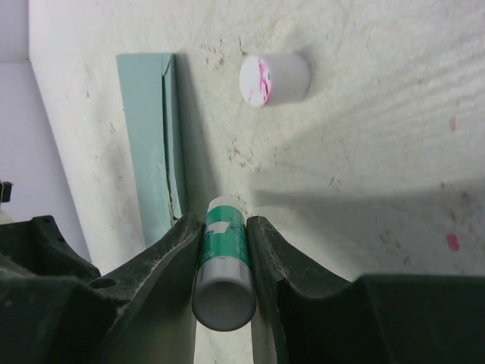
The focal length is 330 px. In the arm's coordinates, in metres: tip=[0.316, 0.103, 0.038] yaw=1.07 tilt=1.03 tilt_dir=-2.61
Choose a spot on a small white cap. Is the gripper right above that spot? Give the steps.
Small white cap: pixel (273, 79)
Going straight down, the gripper lands at: (277, 202)
Offset right in the image ~ 0.012 m
Offset up in the image ~ 0.063 m
Image right, in the arm's axes = (cos(yaw), sin(yaw)) = (cos(1.07), sin(1.07)) = (0.480, 0.877)
Image up, in the arm's axes = (-sin(yaw), cos(yaw)) = (-0.877, 0.480)
Move = offset right * image right + offset up * image up = 0.012 * (0.480, 0.877) + 0.063 * (-0.877, 0.480) = (-0.049, 0.041) m
Target = tip + move = (0.316, 0.103) + (-0.049, 0.041) = (0.267, 0.144) m
Length of the move = sqrt((-0.049)**2 + 0.041**2) = 0.064 m
Lined up (within 0.02 m)? 0.064 >= 0.02, so no
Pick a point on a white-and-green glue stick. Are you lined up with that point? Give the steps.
White-and-green glue stick: pixel (223, 262)
Going straight down, the gripper lands at: (277, 202)
Offset right in the image ~ 0.035 m (as if seen from straight overhead; perspective puts the point's pixel left of the landing spot)
Offset up in the image ~ 0.011 m (as if seen from straight overhead; perspective puts the point's pixel below the landing spot)
Image right, in the arm's axes = (cos(yaw), sin(yaw)) = (cos(1.07), sin(1.07)) = (0.480, 0.877)
Image up, in the arm's axes = (-sin(yaw), cos(yaw)) = (-0.877, 0.480)
Move = offset right * image right + offset up * image up = 0.035 * (0.480, 0.877) + 0.011 * (-0.877, 0.480) = (0.007, 0.036) m
Target = tip + move = (0.316, 0.103) + (0.007, 0.036) = (0.323, 0.139) m
Length of the move = sqrt(0.007**2 + 0.036**2) = 0.037 m
Lined up (within 0.02 m)? 0.037 >= 0.02, so no
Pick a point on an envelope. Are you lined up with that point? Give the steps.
Envelope: pixel (150, 144)
Going straight down, the gripper lands at: (277, 202)
Offset right in the image ~ -0.158 m
Offset up in the image ~ -0.009 m (as if seen from straight overhead; perspective puts the point's pixel above the landing spot)
Image right, in the arm's axes = (cos(yaw), sin(yaw)) = (cos(1.07), sin(1.07)) = (0.480, 0.877)
Image up, in the arm's axes = (-sin(yaw), cos(yaw)) = (-0.877, 0.480)
Move = offset right * image right + offset up * image up = -0.158 * (0.480, 0.877) + (-0.009) * (-0.877, 0.480) = (-0.068, -0.143) m
Target = tip + move = (0.316, 0.103) + (-0.068, -0.143) = (0.248, -0.040) m
Length of the move = sqrt((-0.068)**2 + (-0.143)**2) = 0.158 m
Lined up (within 0.02 m)? 0.158 >= 0.02, so no
